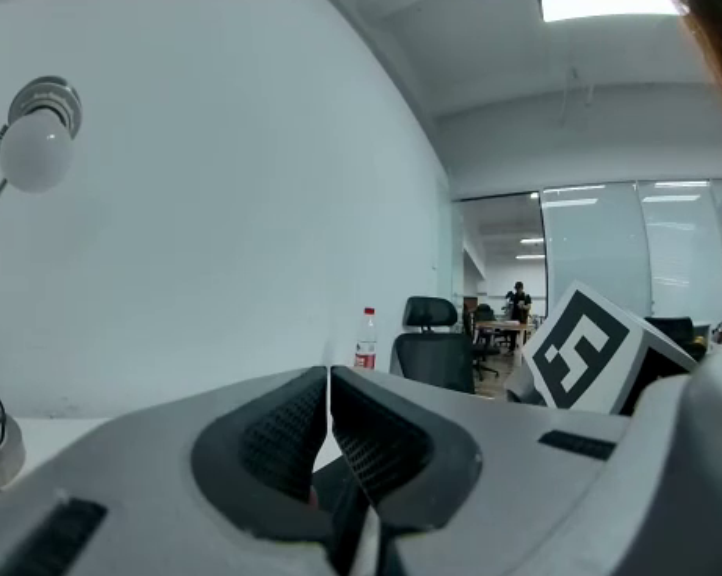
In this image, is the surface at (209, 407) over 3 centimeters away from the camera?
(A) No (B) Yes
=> (B)
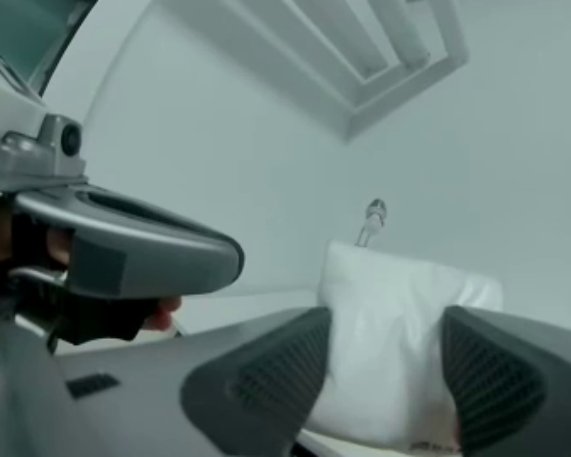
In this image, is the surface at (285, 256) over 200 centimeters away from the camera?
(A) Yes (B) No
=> (B)
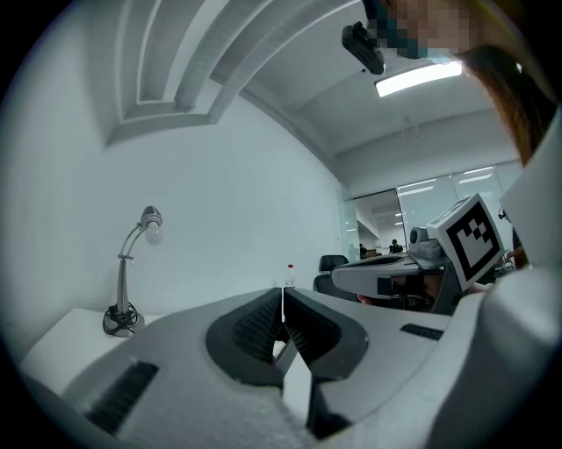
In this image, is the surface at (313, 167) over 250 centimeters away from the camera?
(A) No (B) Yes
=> (A)
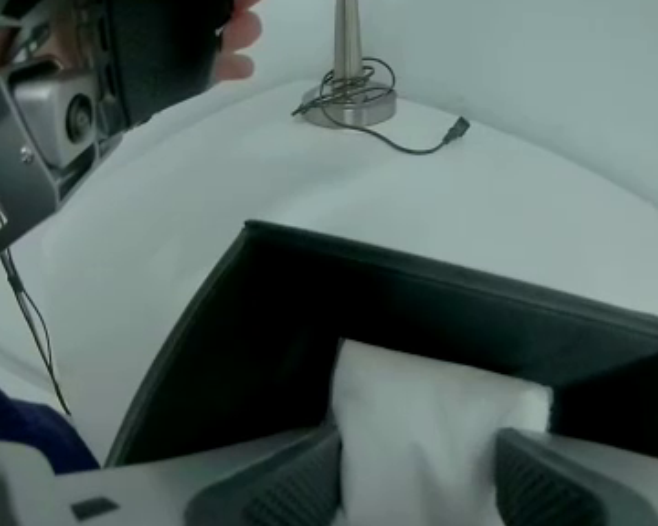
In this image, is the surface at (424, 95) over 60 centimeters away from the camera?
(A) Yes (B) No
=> (B)
